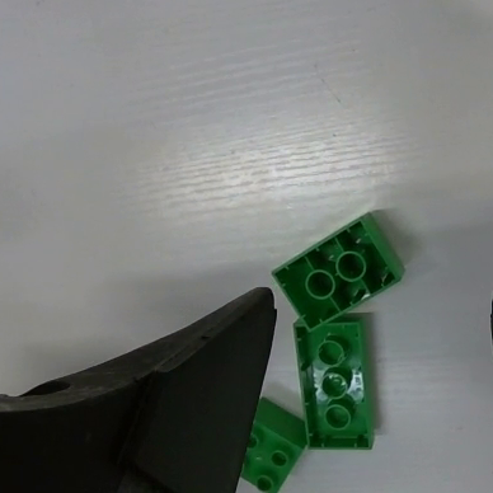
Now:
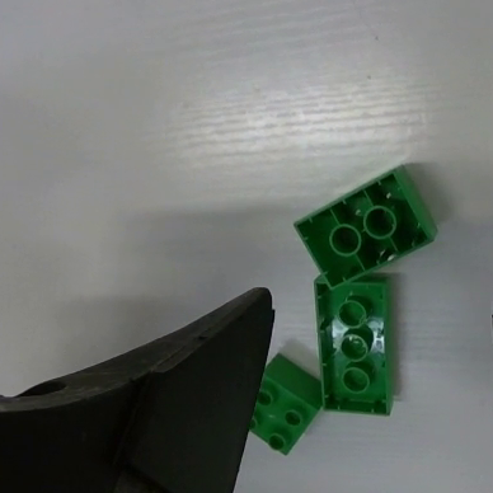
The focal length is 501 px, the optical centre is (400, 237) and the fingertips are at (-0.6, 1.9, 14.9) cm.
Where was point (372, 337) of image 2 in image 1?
[351, 374]
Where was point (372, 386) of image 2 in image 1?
[354, 422]
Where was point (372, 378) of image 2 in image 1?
[353, 413]
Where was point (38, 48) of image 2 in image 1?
[28, 125]
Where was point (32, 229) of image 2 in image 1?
[19, 294]
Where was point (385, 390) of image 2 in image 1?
[366, 425]
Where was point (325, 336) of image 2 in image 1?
[307, 376]
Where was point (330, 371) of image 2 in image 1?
[313, 410]
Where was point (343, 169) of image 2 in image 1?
[315, 219]
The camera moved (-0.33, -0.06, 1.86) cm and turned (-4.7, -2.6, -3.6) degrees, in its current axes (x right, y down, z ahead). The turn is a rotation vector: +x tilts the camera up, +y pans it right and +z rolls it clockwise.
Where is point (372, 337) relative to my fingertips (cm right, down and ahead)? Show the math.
Same point in image 1: (351, 374)
Lens distortion: small
Without the rotation = (351, 374) rotated by (4.7, 2.6, 3.6) degrees = (368, 328)
Disparity in y = 328 - 337 = -9 px, too small to triangulate
Depth: about 22.0 cm
Right of the camera = (x - centre x) * depth / focal length = (372 - 400) * 22.0 / 501 = -1.2 cm
Down from the camera = (y - centre y) * depth / focal length = (337 - 237) * 22.0 / 501 = 4.4 cm
Offset = (right, down, depth) - fingertips = (-1.2, 4.4, 22.0) - (-0.6, 1.9, 14.9) = (-0.6, 2.5, 7.1) cm
Between the fingers? no
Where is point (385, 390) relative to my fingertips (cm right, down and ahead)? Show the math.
Same point in image 1: (366, 425)
Lens distortion: small
Without the rotation = (366, 425) rotated by (4.7, 2.6, 3.6) degrees = (379, 377)
Disparity in y = 377 - 390 = -13 px
Pixels from centre = 377 - 237 = 140 px
Depth = (focal length * move down - pixels from centre * move ahead) / disparity = (501 * (-0.06) - 140 * 1.86) / (-13) = (-30.06 - 260.4) / (-13) = -290.46 / (-13) = 22.3 cm
Right of the camera = (x - centre x) * depth / focal length = (385 - 400) * 22.3 / 501 = -0.7 cm
Down from the camera = (y - centre y) * depth / focal length = (390 - 237) * 22.3 / 501 = 6.8 cm
Offset = (right, down, depth) - fingertips = (-0.7, 6.8, 22.3) - (-0.6, 1.9, 14.9) = (-0.1, 4.9, 7.4) cm
Between the fingers? no
